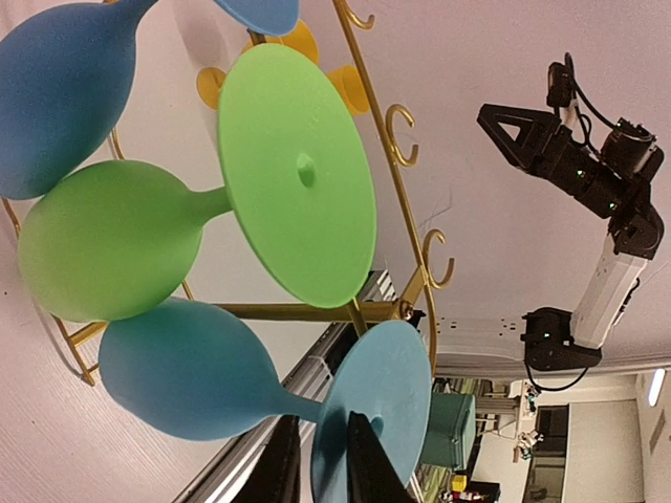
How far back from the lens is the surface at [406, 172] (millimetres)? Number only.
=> 693
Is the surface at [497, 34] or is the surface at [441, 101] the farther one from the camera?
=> surface at [441, 101]
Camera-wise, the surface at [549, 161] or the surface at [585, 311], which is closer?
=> surface at [549, 161]
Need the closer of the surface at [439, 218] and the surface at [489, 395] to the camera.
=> surface at [439, 218]
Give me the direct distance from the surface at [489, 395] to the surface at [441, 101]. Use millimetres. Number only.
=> 3896
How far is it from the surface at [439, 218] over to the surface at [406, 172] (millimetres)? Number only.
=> 117
